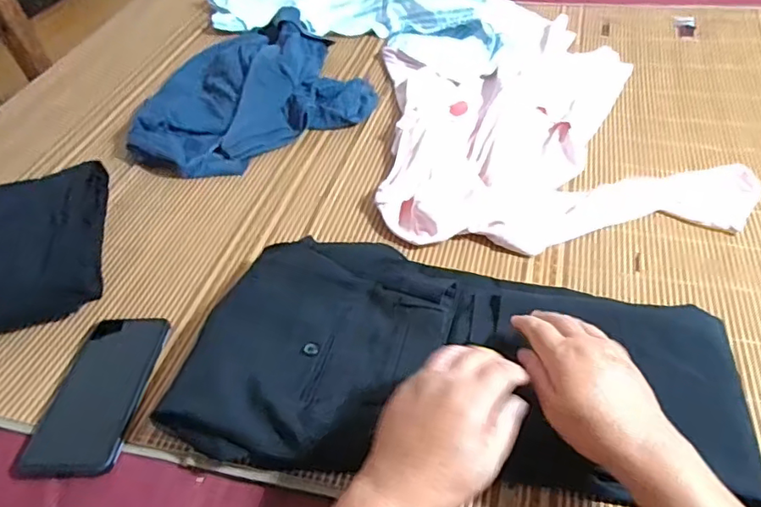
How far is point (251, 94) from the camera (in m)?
0.809
